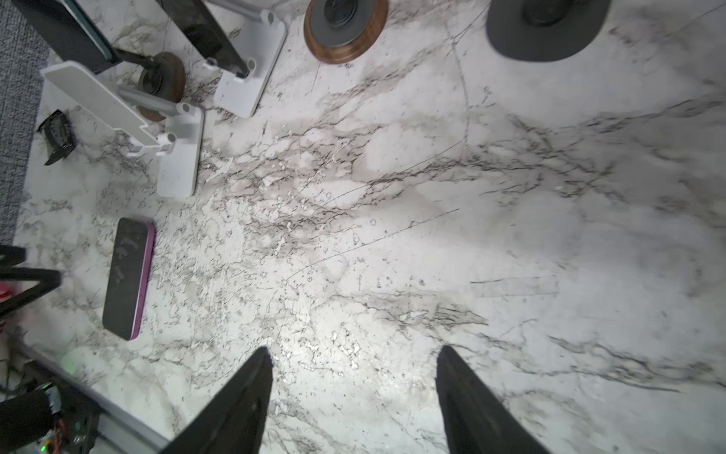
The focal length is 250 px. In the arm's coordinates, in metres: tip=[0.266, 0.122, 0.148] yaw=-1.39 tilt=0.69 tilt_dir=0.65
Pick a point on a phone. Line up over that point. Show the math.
Phone: at (134, 233)
Where the gripper would land: (404, 301)
Offset right in the picture ~ -0.353 m
Offset up in the picture ~ 0.065 m
Picture right, in the arm's axes = (cos(yaw), sin(yaw)) = (cos(-1.39), sin(-1.39)) = (0.180, -0.984)
Picture up, in the arm's axes = (-sin(yaw), cos(yaw)) = (0.984, 0.180)
Move = offset right * picture right + offset up * picture up = -0.353 * (0.180, -0.984) + 0.065 * (0.984, 0.180) = (0.000, 0.359) m
Target = tip + move = (0.266, 0.122) + (0.000, 0.359) = (0.266, 0.481) m
Distance to move = sqrt(0.000**2 + 0.359**2) = 0.359 m
Lined up before the move (within 0.02 m)? 0.359 >= 0.02, so no
